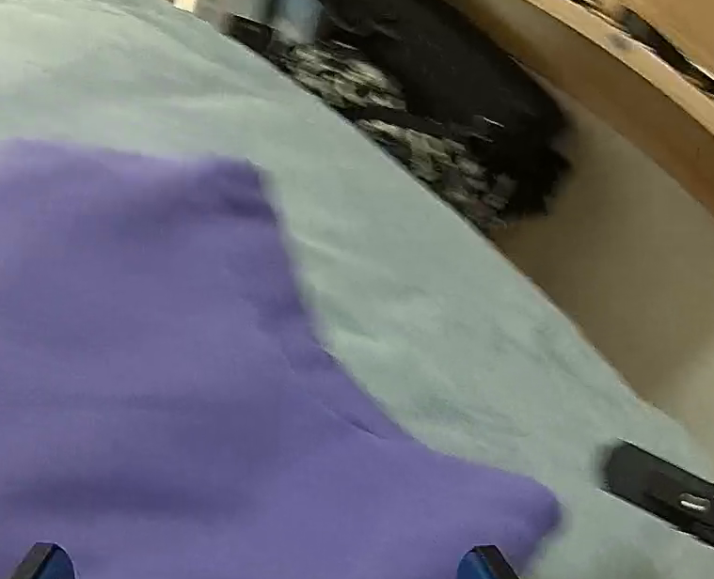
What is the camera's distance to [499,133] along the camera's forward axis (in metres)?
1.014

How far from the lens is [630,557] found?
0.366 meters

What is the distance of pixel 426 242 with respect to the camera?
1.836 ft

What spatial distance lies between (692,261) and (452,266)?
2.523ft

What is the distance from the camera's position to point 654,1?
3.011 ft

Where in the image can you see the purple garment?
(111,404)

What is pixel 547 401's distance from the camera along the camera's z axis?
1.505ft

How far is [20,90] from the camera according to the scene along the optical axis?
0.505 meters

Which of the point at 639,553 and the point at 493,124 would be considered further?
the point at 493,124

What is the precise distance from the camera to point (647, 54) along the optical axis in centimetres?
75.1

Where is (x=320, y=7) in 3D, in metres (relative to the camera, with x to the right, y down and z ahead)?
(-0.051, -0.569, 1.071)

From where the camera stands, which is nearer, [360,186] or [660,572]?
[660,572]

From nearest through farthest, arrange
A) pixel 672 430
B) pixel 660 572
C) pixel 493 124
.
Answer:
pixel 660 572 → pixel 672 430 → pixel 493 124

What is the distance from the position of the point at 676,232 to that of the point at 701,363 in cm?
26.3

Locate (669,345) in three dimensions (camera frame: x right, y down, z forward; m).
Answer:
(0.656, 0.084, 1.087)

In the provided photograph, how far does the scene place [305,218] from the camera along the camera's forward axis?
0.506 metres

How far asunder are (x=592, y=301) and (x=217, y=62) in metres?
0.889

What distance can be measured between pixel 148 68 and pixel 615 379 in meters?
0.621
